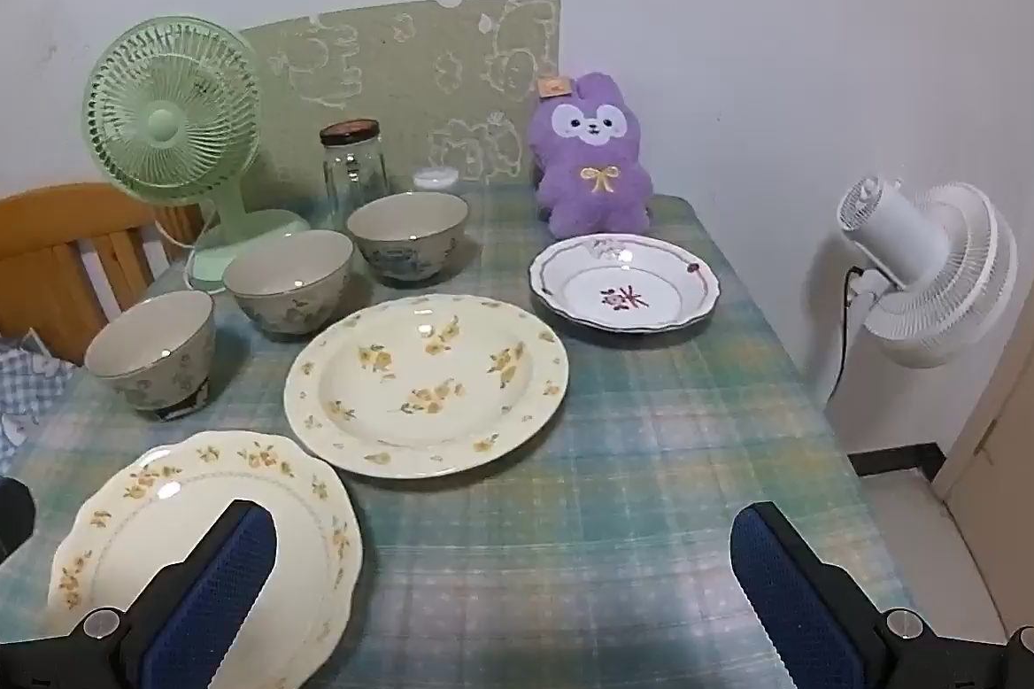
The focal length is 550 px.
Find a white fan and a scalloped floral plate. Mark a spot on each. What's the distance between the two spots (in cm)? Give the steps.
White fan: pixel (942, 256), depth ≈ 54.4 cm
Scalloped floral plate: pixel (430, 383), depth ≈ 41.4 cm
Gap across the image ≈ 65.6 cm
Depth gap = 54.4 - 41.4 = 13.0 cm
Straight-line distance = √(gap across the image² + depth gap²) = √(65.6² + 13.0²) = 66.9 cm
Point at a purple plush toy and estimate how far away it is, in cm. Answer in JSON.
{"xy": [583, 135], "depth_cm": 58.9}
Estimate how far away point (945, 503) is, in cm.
102.2
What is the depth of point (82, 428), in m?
0.388
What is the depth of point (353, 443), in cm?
33.0
